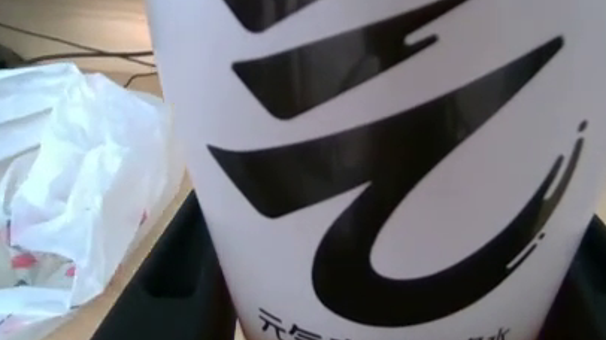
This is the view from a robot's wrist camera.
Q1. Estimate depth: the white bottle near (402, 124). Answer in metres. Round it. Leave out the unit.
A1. 0.05

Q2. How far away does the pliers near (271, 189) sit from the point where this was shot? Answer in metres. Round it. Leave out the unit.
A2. not in frame

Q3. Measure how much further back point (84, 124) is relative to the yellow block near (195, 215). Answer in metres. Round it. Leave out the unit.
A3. can't see any yellow block

